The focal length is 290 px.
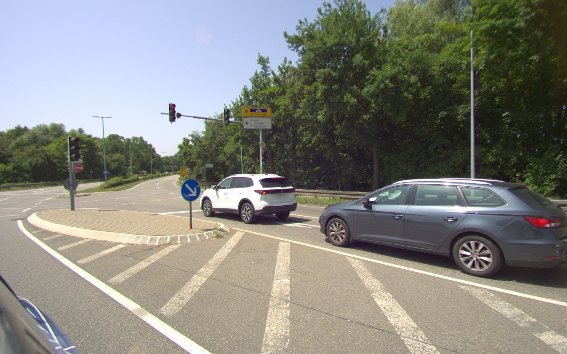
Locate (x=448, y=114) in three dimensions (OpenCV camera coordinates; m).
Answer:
(8.25, -2.90, 14.34)

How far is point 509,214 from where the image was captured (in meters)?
4.15

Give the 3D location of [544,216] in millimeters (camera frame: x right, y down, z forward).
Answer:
(3615, 531, 4017)

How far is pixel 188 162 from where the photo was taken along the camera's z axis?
5715 cm

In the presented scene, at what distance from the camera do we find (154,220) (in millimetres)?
9535

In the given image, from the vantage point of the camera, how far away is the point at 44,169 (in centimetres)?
6372

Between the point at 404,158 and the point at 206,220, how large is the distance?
12167mm

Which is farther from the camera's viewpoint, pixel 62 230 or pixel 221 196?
pixel 221 196

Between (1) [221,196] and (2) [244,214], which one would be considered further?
(1) [221,196]

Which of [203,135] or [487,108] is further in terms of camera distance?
[203,135]

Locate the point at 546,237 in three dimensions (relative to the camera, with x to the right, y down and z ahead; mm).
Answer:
(3505, 779, 3860)

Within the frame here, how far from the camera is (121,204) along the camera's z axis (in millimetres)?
17980

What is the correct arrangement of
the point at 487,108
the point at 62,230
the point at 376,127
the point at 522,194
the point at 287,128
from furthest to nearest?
the point at 287,128, the point at 376,127, the point at 487,108, the point at 62,230, the point at 522,194

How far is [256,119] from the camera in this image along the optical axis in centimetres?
2190

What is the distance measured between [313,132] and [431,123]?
9015mm

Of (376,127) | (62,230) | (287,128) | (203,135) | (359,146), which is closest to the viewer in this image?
(62,230)

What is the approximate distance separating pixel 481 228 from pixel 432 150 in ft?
39.2

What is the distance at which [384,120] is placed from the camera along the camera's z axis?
2094 centimetres

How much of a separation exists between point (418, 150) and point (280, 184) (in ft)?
31.3

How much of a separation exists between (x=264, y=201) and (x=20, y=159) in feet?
239

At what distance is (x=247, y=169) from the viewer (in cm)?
3299

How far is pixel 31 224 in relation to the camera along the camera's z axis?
10479 mm

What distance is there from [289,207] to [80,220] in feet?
23.3
